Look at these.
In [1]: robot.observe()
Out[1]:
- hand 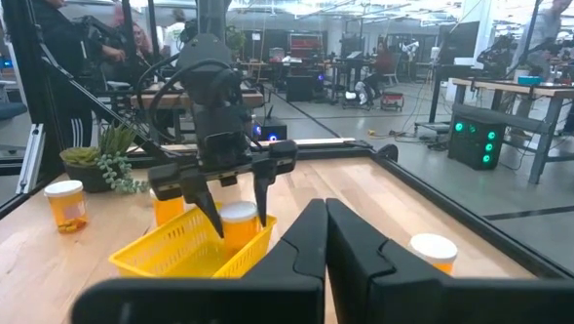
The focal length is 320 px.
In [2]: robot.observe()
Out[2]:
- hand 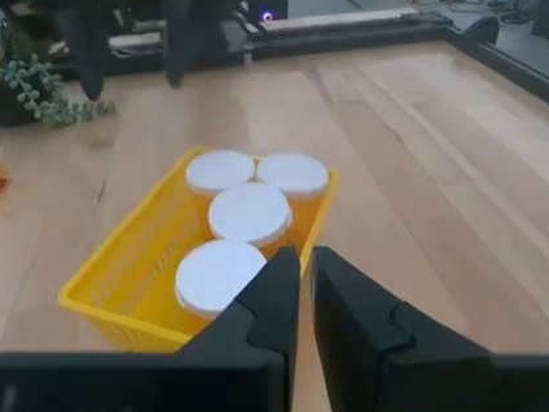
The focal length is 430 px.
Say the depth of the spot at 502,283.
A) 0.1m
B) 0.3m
B)

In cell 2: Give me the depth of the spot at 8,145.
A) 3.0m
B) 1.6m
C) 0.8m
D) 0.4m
D)

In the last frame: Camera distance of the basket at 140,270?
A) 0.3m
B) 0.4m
A)

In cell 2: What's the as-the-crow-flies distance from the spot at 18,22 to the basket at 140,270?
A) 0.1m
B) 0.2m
B)

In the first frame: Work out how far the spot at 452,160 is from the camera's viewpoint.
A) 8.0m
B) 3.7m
B)

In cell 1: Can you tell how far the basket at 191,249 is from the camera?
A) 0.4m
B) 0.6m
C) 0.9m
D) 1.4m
A)

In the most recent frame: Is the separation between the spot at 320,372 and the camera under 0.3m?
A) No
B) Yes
B)

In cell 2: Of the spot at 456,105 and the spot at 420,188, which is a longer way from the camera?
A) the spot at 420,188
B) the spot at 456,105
B)

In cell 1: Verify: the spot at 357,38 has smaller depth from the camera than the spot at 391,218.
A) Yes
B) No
B)

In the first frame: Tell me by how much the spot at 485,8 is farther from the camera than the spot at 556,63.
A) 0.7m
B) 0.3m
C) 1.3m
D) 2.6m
A)

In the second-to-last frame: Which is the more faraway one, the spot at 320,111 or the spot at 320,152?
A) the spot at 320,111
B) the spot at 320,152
A)

